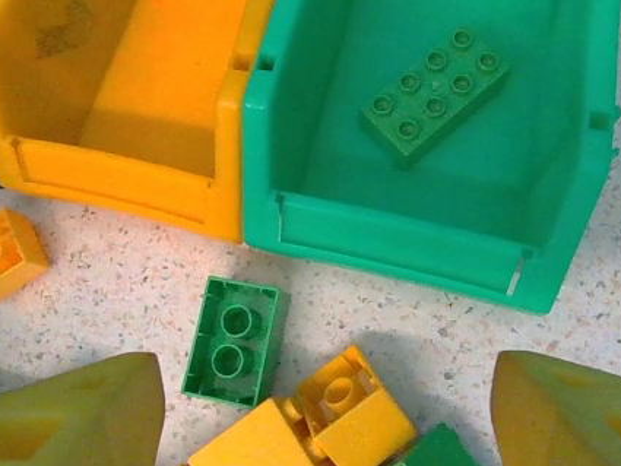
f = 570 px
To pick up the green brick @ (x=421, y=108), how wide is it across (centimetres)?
I'd put it at 3.3 centimetres.
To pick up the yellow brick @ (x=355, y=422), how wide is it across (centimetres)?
I'd put it at 3.1 centimetres.
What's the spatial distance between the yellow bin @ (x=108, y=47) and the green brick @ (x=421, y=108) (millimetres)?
They're about 168 millimetres apart.
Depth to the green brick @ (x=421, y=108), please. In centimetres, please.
The camera is 25.1 centimetres from the green brick @ (x=421, y=108).
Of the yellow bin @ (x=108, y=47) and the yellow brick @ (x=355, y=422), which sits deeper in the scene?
The yellow bin lies farther out.
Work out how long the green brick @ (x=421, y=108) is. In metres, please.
It measures roughly 0.063 metres.
